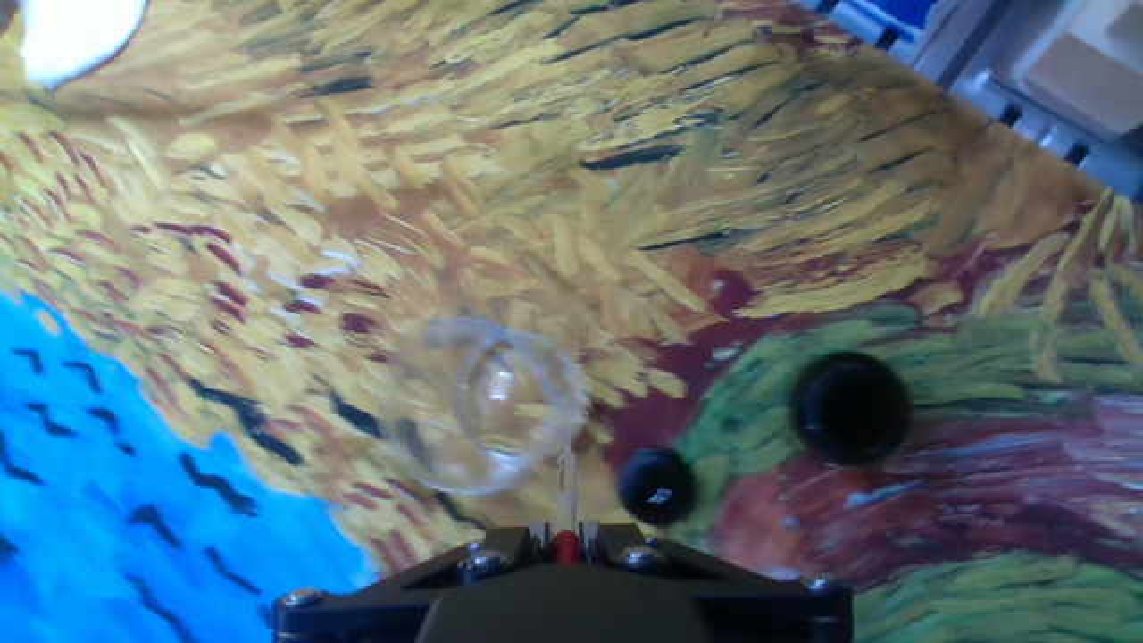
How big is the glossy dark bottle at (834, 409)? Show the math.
True size ≈ 5.1 cm
Edges: (792, 409), (908, 409)
Apparent size = 908 - 792 = 116 px
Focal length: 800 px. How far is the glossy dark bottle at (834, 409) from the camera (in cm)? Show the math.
Distance from the camera = focal length × true size / apparent size = 800 × 5.1 / 116 = 35.2 cm
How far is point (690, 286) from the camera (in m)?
0.47
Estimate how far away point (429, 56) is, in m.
0.51
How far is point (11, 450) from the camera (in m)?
0.56
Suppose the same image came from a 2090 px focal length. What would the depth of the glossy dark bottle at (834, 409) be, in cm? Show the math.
Distance from the camera = focal length × true size / apparent size = 2090 × 5.1 / 116 = 91.9 cm
